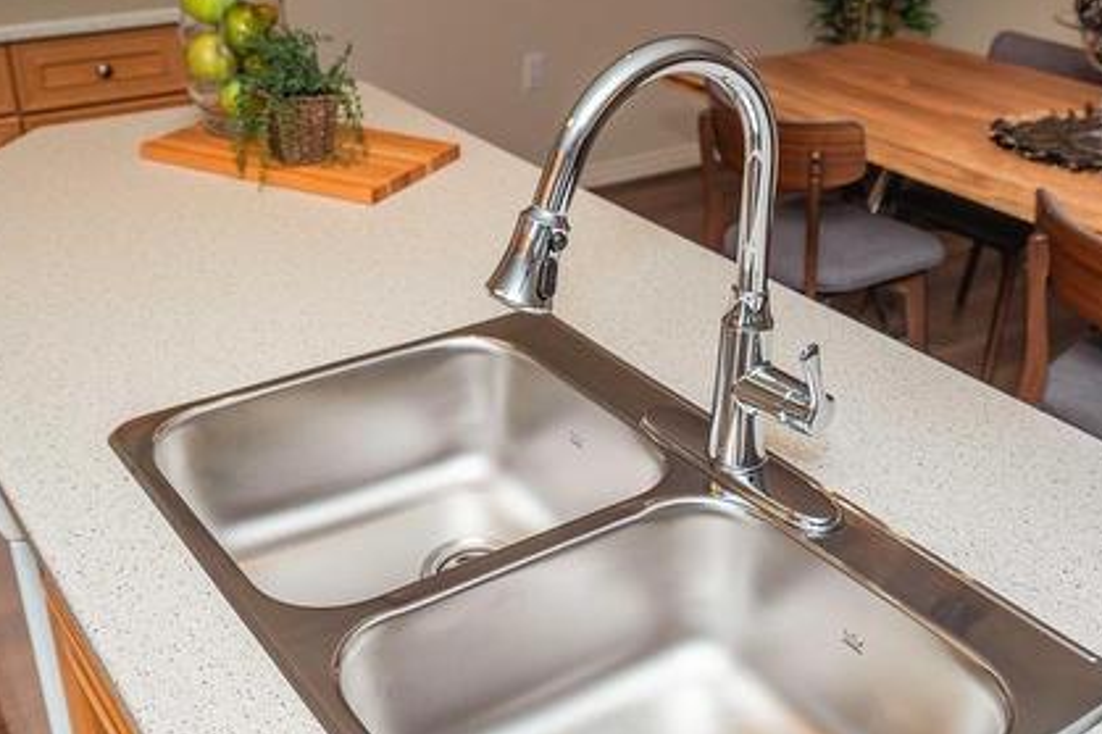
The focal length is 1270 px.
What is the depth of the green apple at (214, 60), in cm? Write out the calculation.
Edges: (185, 59), (236, 60)
Actual span ≈ 7.7 cm
Apparent span = √((236 − 185)² + (60 − 59)²) = 51 px
Depth = focal length × actual span / apparent span = 1270 × 7.7 / 51 = 191.7 cm
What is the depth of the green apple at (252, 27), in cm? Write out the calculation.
Edges: (221, 22), (276, 22)
Actual span ≈ 8.1 cm
Apparent span = 276 − 221 = 55 px
Depth = focal length × actual span / apparent span = 1270 × 8.1 / 55 = 187.0 cm
